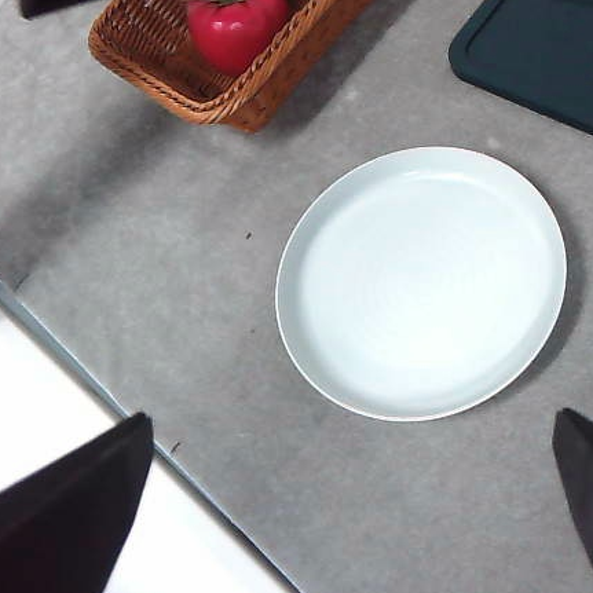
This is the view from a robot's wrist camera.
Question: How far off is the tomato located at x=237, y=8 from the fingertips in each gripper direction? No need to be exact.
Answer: left by 9 cm, up by 9 cm, forward by 40 cm

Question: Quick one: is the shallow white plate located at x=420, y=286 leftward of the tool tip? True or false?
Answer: false

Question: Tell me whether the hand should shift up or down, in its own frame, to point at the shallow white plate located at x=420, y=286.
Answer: down

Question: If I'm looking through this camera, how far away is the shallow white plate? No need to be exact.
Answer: 40 cm

